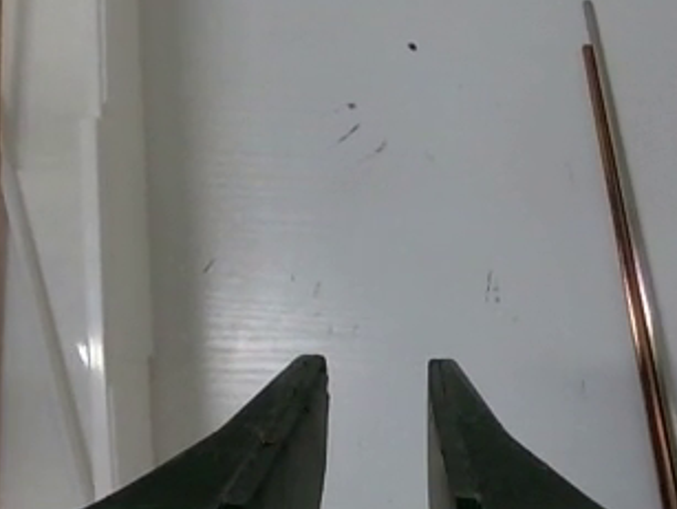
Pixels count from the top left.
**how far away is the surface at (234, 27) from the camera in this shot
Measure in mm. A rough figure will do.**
About 377 mm

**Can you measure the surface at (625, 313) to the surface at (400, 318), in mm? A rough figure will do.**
About 90 mm

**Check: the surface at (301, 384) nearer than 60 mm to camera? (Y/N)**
N

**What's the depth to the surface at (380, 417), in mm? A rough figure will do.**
About 348 mm

